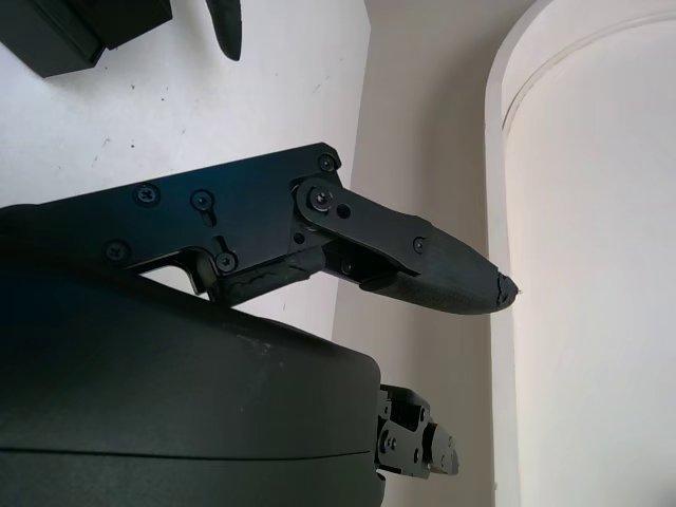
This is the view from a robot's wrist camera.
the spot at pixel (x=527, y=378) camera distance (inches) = 27
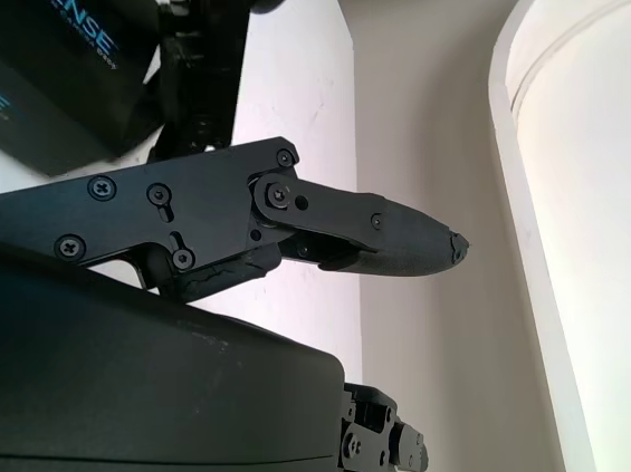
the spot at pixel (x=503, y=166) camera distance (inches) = 26
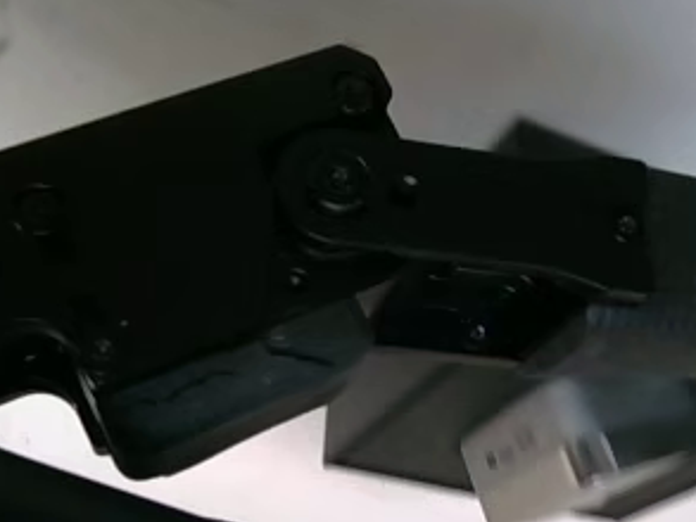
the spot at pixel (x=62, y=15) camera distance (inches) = 6
